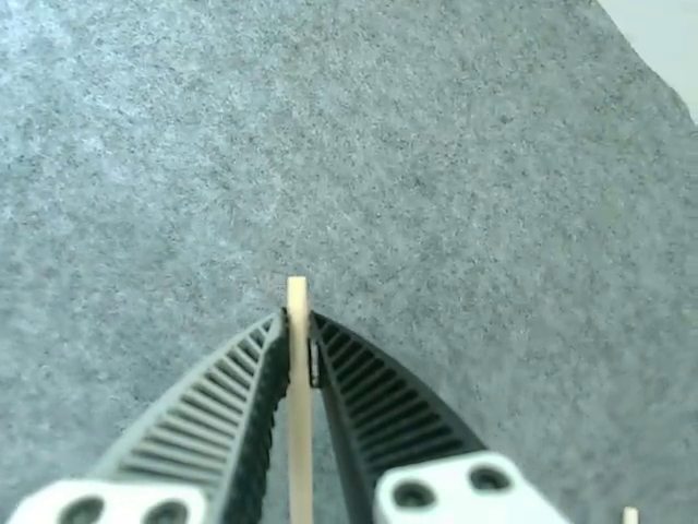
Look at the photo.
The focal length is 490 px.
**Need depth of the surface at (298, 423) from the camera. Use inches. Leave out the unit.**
5.1

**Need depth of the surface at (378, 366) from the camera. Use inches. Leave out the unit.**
4.2

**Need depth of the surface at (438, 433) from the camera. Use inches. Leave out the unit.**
3.4

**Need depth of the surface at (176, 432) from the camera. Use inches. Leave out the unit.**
3.5

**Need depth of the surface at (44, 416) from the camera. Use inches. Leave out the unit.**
6.1

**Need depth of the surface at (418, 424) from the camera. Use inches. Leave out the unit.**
3.5

